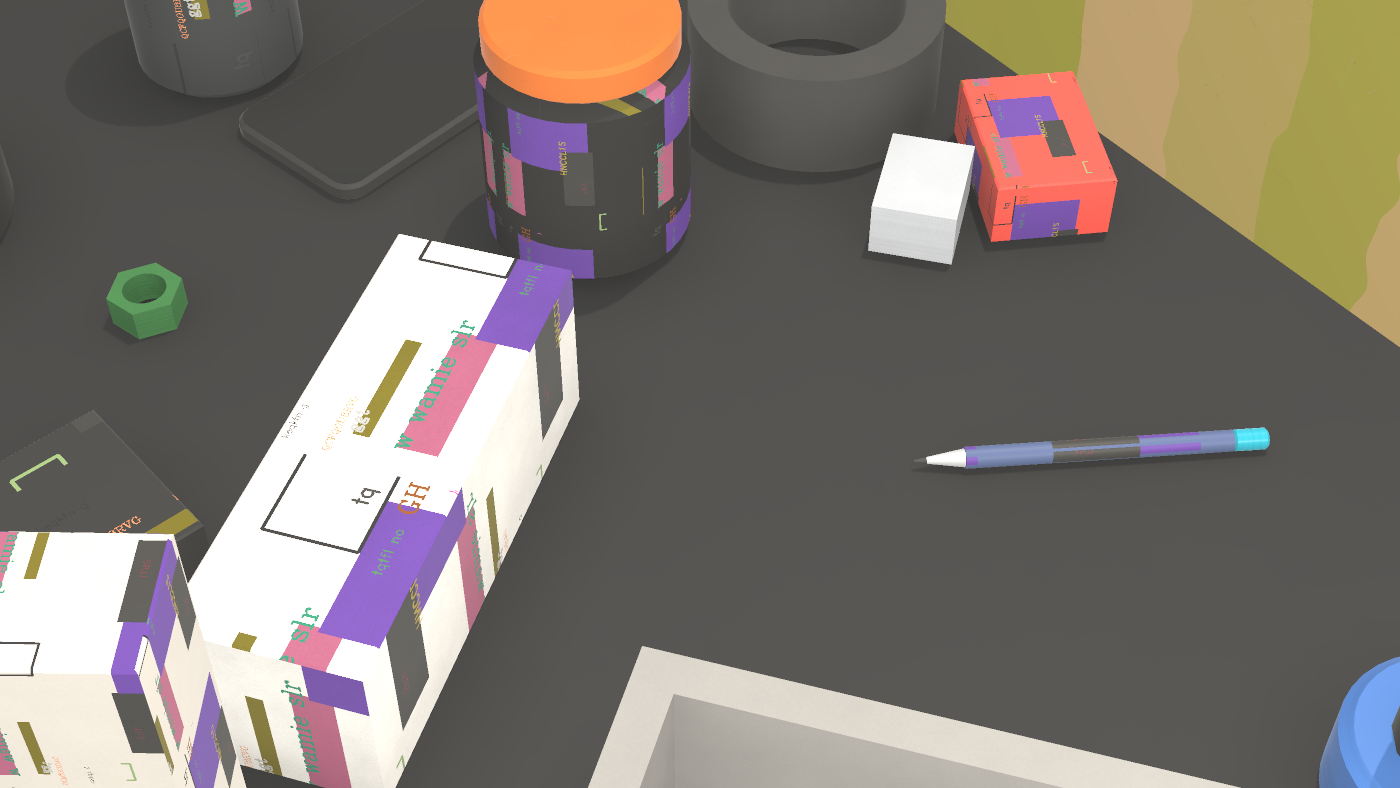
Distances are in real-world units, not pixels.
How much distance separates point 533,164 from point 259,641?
0.238 meters

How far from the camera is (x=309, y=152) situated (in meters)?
0.866

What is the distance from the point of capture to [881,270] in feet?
2.718

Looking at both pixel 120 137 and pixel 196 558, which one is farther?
pixel 120 137

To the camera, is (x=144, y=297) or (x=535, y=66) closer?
(x=535, y=66)

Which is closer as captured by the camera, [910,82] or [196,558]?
[196,558]

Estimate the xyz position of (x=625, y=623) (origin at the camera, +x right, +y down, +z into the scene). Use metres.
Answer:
(-0.026, 0.079, 0.707)

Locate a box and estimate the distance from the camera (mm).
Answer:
(386, 512), 652 mm

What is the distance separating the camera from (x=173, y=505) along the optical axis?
70.9cm

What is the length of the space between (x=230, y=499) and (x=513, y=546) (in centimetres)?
10.6

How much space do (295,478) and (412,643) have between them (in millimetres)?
66

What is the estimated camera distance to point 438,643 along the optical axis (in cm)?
67.2

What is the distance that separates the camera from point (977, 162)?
0.850 meters

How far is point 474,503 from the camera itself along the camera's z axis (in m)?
0.677

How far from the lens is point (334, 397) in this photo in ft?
2.251

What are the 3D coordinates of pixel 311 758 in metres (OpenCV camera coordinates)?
(-0.122, 0.115, 0.650)

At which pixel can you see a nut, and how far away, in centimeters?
(143, 289), 81.2 centimeters

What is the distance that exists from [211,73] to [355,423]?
274 mm

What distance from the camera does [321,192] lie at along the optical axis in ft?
2.824
